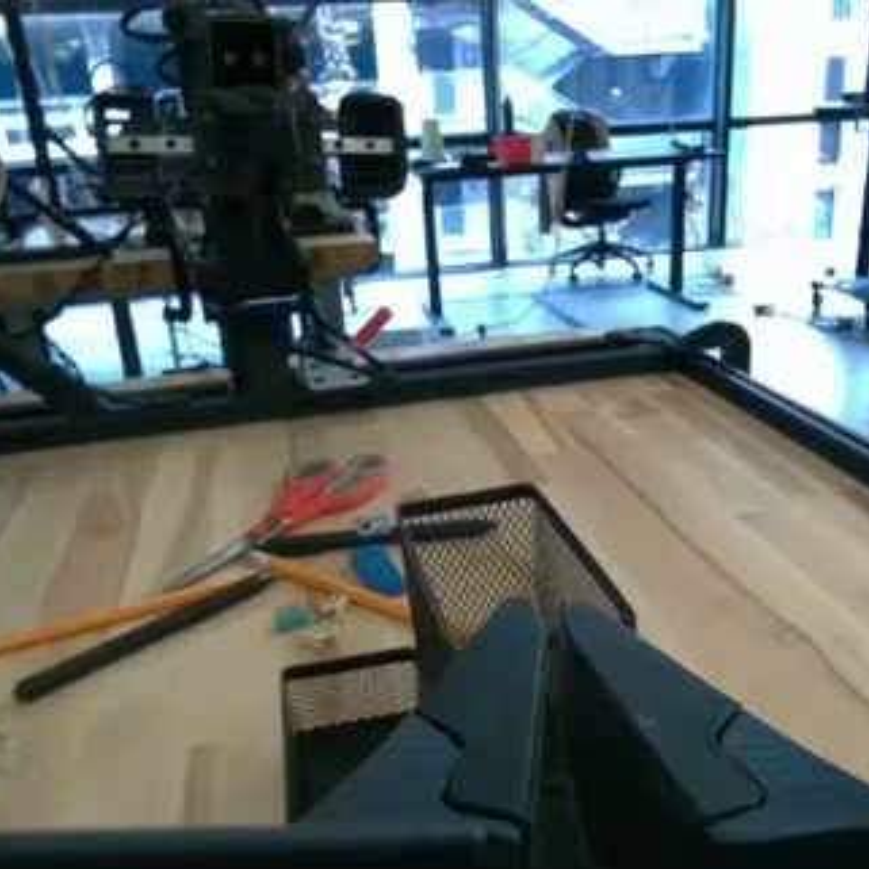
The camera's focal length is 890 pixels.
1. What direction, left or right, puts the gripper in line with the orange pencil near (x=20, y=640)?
Confirmed: left.
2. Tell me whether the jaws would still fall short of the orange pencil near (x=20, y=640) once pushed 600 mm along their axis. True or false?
False.
